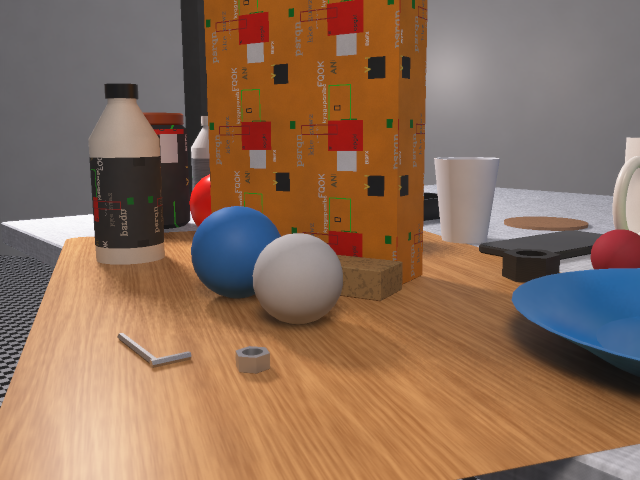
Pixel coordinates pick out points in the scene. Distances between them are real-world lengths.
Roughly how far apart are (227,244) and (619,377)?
249 mm

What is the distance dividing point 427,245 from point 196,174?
367 mm

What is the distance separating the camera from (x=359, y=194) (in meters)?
0.499

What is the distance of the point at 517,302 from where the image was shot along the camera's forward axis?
0.358m

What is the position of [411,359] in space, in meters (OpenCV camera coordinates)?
(0.048, 0.063, 0.339)

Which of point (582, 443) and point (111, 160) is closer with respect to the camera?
point (582, 443)

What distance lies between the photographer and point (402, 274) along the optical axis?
1.645 ft

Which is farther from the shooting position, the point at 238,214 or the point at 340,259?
the point at 340,259

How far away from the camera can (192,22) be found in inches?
80.42

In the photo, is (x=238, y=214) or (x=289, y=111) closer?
(x=238, y=214)

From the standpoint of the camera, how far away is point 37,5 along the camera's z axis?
372.7cm

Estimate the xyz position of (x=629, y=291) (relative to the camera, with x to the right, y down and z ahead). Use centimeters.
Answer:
(20.4, 3.4, 42.3)

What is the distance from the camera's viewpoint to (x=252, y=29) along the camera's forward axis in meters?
0.531

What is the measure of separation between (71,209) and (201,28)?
2.226 m

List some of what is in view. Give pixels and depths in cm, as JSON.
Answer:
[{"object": "nut", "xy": [252, 359], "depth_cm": 32.0}, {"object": "bottle", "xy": [126, 182], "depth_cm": 57.9}]

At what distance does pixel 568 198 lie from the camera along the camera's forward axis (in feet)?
3.715

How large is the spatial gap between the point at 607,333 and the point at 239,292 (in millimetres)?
236

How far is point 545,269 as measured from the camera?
50.2cm
